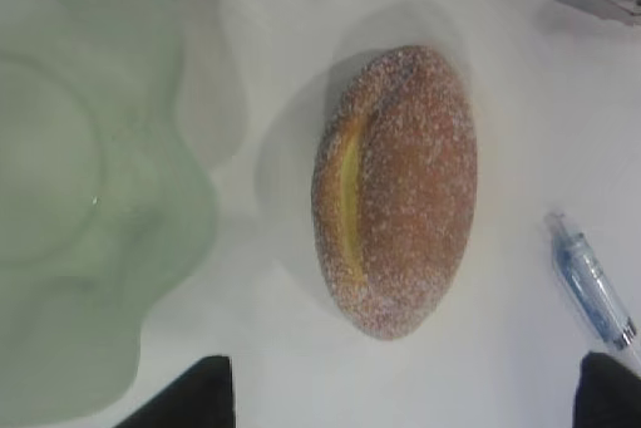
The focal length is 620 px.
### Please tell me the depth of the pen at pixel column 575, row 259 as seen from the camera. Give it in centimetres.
around 26.8 cm

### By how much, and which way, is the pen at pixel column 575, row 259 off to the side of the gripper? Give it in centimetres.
7.6 cm right

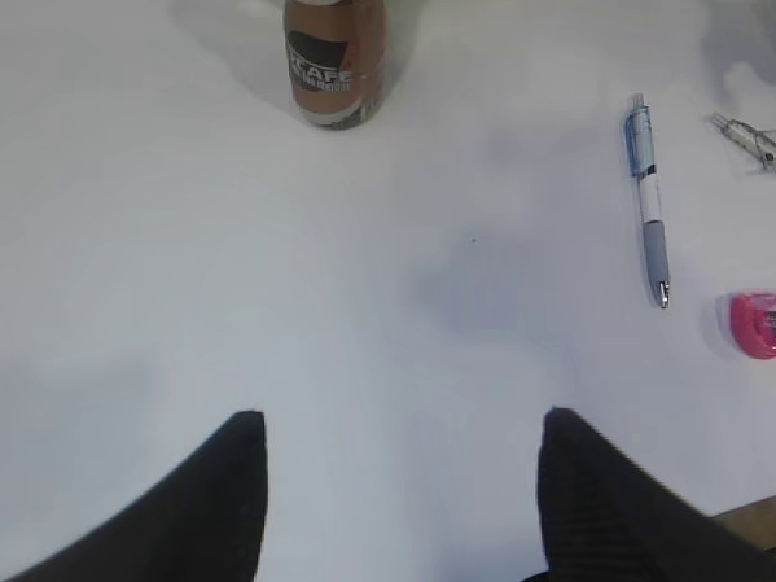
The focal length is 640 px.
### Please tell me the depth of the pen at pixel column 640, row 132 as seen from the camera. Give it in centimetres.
around 42.2 cm

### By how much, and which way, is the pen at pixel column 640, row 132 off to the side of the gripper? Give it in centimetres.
15.9 cm right

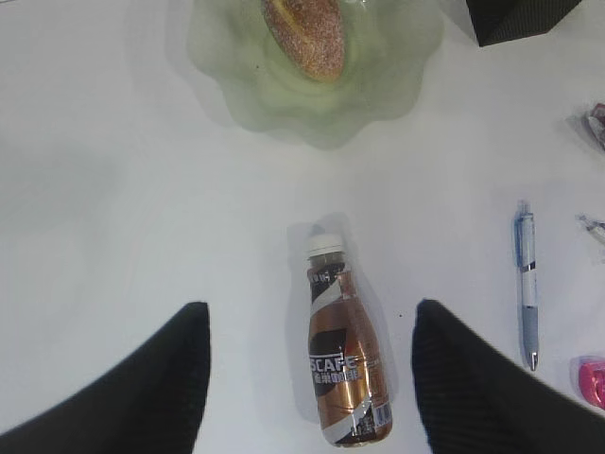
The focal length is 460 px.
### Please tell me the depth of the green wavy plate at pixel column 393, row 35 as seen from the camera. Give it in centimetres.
around 44.1 cm

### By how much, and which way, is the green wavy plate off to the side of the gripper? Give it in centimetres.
8.1 cm right

